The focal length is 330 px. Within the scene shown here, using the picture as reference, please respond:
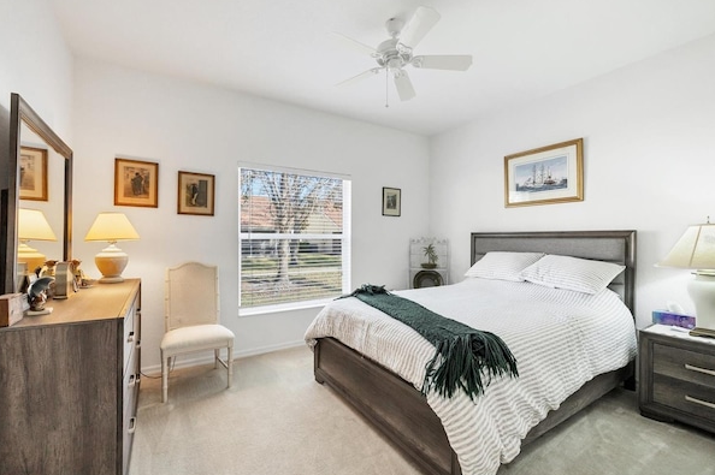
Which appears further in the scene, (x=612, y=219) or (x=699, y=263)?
(x=612, y=219)

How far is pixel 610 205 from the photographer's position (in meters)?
2.94

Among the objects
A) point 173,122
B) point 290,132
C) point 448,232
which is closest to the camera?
point 173,122

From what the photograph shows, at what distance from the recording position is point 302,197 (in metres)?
3.86

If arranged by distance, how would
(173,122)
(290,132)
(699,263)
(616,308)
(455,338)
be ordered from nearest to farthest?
(455,338) < (699,263) < (616,308) < (173,122) < (290,132)

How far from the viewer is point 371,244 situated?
4286 millimetres

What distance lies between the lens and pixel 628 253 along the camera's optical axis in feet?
8.98

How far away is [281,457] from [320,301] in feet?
7.06

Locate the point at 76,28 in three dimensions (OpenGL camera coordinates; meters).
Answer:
(-2.00, 1.49, -2.36)

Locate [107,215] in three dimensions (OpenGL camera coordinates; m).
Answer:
(-1.89, 0.16, -2.51)

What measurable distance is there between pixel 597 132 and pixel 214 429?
13.0 ft

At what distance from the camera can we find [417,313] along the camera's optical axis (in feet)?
7.10

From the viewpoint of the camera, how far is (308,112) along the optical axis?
3798 mm

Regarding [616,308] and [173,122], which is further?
[173,122]

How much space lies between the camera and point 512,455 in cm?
155

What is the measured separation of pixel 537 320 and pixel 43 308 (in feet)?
8.70

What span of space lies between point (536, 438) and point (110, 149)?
3819 millimetres

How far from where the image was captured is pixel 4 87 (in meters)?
1.54

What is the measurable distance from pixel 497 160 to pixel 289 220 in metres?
2.57

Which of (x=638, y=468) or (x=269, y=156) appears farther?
(x=269, y=156)

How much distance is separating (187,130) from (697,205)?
434 cm

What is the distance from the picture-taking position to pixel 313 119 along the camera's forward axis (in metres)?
3.83

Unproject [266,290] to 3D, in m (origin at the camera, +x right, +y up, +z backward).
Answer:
(-1.01, -0.59, -3.65)
